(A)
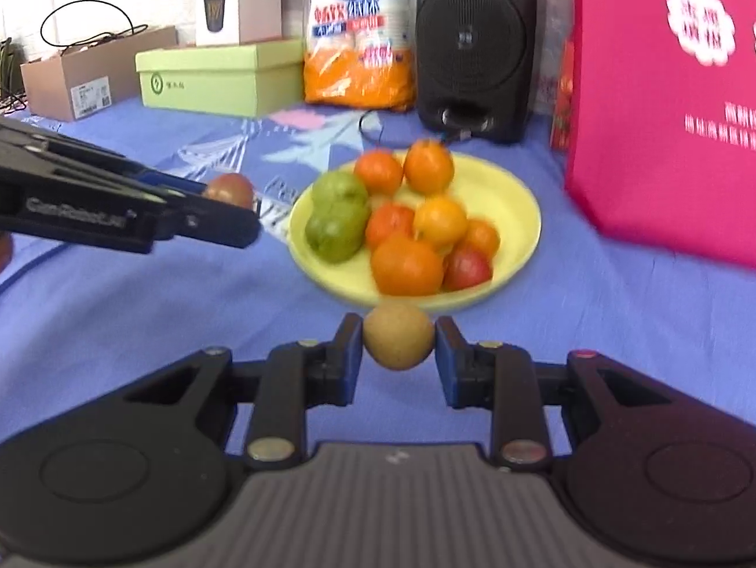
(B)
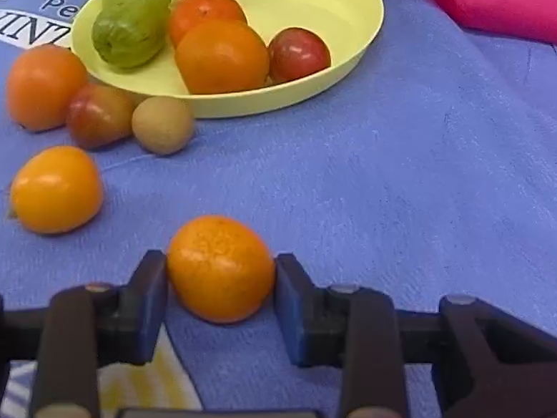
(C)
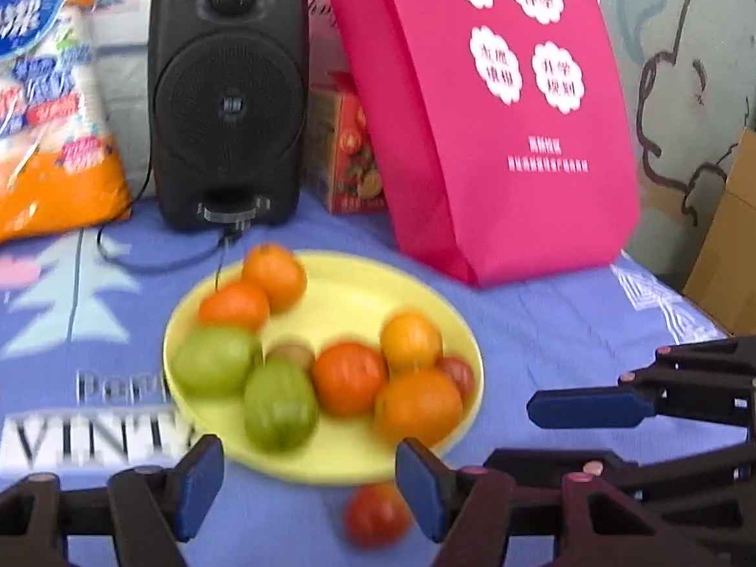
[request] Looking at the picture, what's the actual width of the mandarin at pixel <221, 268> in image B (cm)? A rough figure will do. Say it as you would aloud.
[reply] Three centimetres
